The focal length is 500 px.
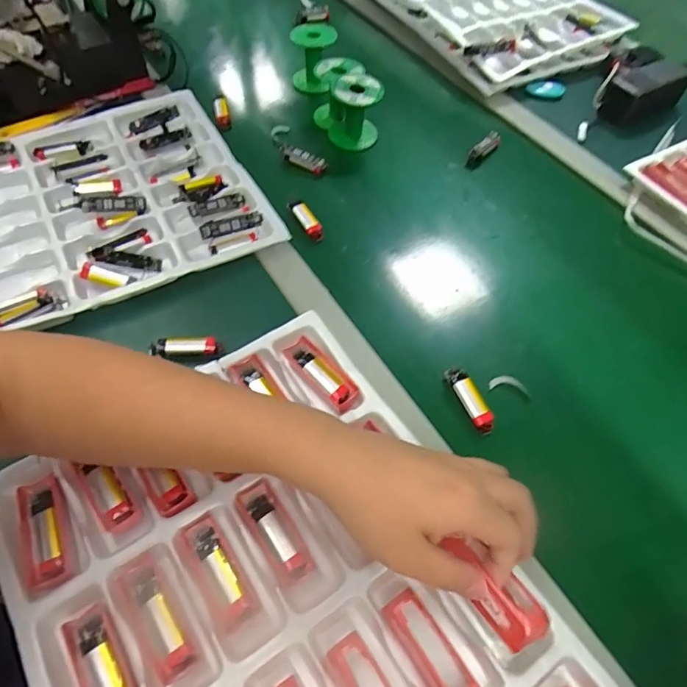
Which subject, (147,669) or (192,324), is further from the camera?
(192,324)

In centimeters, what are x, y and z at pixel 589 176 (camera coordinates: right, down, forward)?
(33.2, -22.4, 66.9)

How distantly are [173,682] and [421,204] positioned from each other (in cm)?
56.0

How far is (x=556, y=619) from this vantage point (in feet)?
1.156

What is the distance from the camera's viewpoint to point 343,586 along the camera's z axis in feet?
1.173

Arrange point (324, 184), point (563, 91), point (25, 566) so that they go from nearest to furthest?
point (25, 566), point (324, 184), point (563, 91)

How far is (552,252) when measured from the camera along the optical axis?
0.609 metres

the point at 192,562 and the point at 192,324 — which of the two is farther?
the point at 192,324

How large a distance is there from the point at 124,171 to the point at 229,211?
0.161 metres

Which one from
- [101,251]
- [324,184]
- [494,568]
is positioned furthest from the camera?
[324,184]

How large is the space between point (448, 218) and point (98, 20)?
0.576 meters

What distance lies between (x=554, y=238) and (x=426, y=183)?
0.586ft

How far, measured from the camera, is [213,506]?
0.384 m

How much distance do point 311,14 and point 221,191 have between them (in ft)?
1.841

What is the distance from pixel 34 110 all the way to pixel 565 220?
0.738 m

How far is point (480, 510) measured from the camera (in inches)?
12.00

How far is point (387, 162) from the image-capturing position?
0.686 metres

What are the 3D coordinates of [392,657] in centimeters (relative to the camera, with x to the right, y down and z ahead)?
(3.3, 21.2, 33.5)

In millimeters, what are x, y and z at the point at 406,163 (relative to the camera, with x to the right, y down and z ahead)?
(86, -247, 682)

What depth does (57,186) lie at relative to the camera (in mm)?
612

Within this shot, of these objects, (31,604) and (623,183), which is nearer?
(31,604)

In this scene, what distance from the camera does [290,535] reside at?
37.6 centimetres

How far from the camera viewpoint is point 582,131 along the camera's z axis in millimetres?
738
